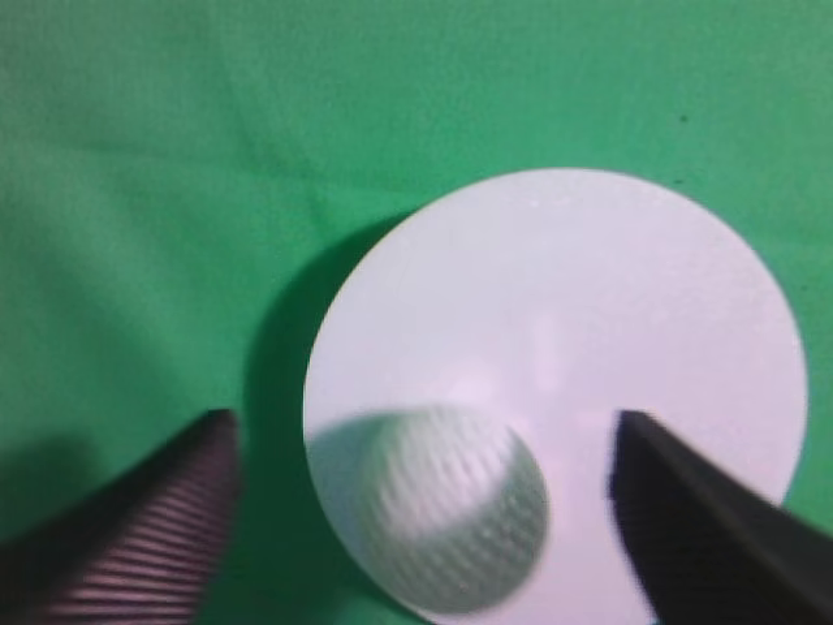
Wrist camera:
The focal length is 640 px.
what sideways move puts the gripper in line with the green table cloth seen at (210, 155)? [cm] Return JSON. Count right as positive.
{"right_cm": -6.1}
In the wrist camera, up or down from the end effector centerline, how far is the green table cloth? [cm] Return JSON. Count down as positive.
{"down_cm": -4.3}
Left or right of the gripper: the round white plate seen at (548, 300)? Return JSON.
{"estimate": "right"}
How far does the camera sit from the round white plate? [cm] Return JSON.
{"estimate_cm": 16.4}
